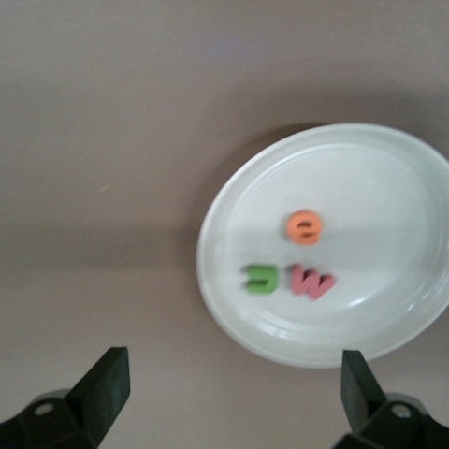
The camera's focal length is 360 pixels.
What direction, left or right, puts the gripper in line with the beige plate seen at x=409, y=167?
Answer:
right
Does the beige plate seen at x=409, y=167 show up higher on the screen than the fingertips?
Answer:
yes
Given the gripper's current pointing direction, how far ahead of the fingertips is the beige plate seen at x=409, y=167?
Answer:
3.6 in
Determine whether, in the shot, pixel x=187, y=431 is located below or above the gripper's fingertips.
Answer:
below
